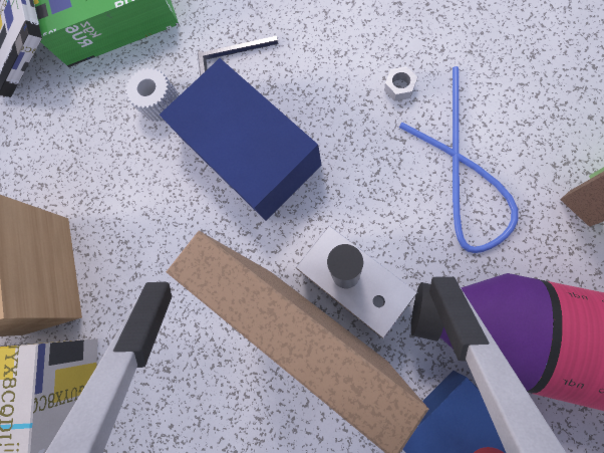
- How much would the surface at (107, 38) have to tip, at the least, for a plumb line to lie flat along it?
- approximately 0 deg
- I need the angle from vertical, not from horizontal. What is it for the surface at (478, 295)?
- approximately 41 deg
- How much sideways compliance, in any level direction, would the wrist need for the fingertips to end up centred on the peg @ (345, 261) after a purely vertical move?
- approximately 21 millimetres
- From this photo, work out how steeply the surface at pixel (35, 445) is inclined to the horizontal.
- approximately 89 deg
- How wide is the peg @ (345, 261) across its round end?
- approximately 16 millimetres
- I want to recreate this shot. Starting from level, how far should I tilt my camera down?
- approximately 77 deg
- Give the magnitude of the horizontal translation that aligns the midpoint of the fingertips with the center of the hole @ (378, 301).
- approximately 35 millimetres
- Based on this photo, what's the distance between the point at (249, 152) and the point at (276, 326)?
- approximately 150 millimetres
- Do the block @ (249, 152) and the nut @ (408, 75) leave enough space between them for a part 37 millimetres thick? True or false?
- true
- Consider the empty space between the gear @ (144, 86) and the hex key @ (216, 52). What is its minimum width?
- approximately 19 millimetres
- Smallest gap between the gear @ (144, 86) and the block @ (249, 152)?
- approximately 18 millimetres
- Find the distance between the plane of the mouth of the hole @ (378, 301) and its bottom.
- approximately 12 millimetres
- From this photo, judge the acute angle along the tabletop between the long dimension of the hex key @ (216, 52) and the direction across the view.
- approximately 10 deg
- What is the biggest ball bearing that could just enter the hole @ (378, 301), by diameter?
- approximately 7 millimetres
